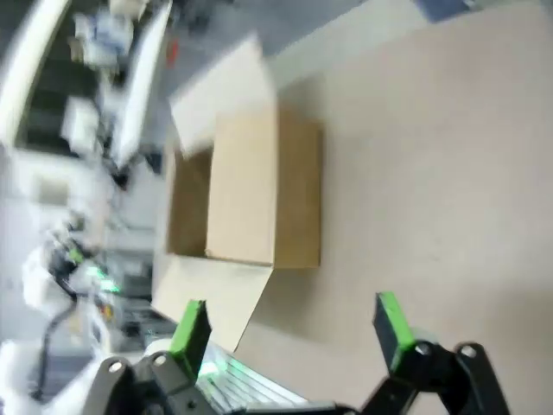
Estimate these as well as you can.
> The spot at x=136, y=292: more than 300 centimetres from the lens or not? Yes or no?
No
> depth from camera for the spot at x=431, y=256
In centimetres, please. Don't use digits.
Thirty-five centimetres
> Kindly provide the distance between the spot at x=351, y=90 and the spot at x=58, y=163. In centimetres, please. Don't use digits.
Five hundred seventy centimetres
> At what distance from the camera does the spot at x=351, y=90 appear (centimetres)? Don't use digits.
Forty-eight centimetres
